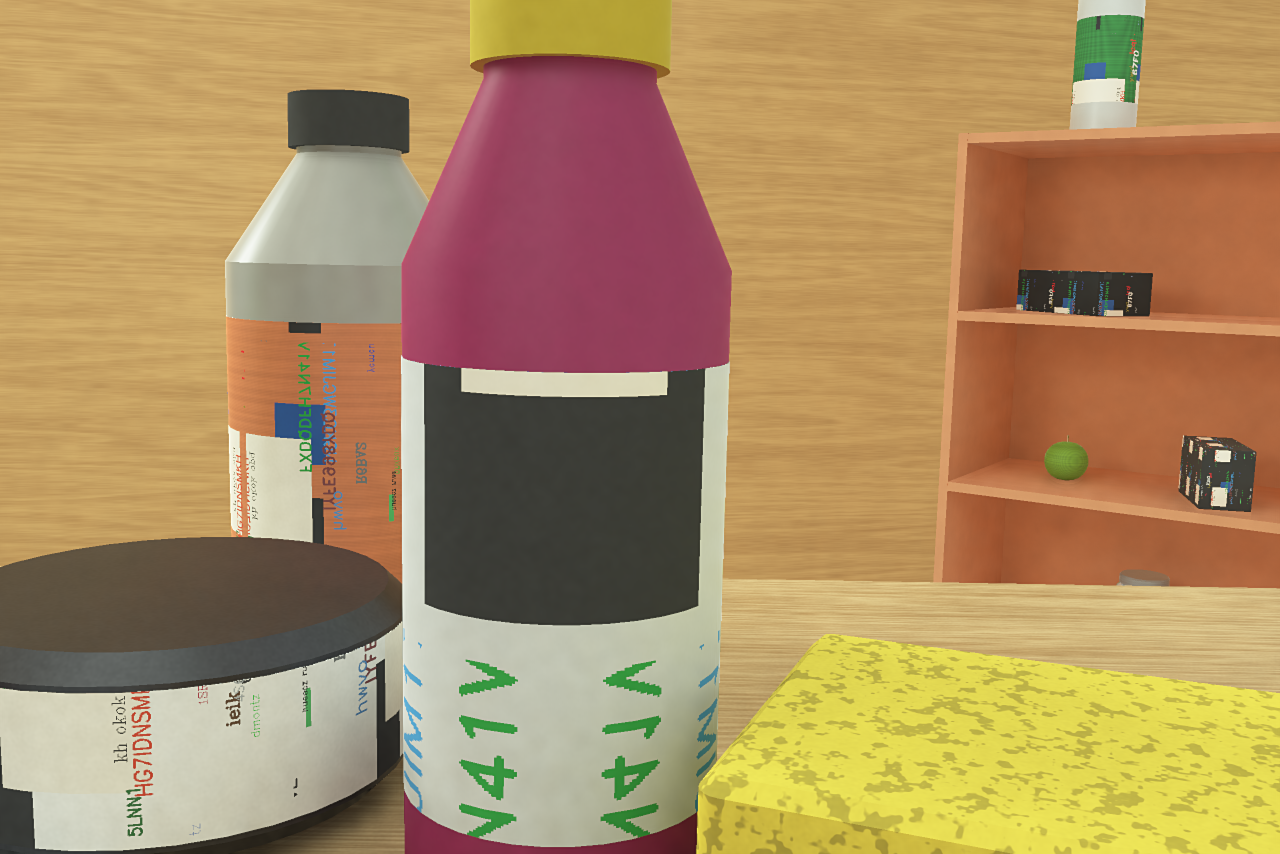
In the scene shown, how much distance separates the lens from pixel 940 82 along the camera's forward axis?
8.613 feet

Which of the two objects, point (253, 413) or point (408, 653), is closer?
point (408, 653)

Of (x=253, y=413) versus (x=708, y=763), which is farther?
(x=253, y=413)

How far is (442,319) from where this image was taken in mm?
170

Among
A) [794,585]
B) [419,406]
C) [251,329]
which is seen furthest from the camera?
[794,585]

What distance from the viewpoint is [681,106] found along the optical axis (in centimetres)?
253.1

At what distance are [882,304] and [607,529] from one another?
2574mm

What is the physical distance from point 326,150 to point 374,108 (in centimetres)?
1.6

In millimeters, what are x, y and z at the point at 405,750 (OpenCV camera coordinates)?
(-36, 50, 190)

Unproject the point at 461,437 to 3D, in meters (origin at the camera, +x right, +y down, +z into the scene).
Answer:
(-0.025, 0.001, 0.170)

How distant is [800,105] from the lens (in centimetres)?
257.6

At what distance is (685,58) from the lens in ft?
8.262

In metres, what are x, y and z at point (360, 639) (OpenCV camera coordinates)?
(-0.047, 0.036, 0.207)

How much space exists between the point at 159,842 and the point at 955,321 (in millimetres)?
1706

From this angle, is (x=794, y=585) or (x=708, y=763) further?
(x=794, y=585)

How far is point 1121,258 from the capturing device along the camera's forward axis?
192.5 cm

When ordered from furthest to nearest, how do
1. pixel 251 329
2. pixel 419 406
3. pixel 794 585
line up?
pixel 794 585 → pixel 251 329 → pixel 419 406

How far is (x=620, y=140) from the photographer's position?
170 mm

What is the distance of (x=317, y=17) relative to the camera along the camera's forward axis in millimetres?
2377

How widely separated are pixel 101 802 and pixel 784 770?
0.107 meters

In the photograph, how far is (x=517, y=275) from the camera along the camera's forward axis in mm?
164

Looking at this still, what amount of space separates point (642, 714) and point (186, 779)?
72mm

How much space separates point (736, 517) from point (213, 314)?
45.84 inches
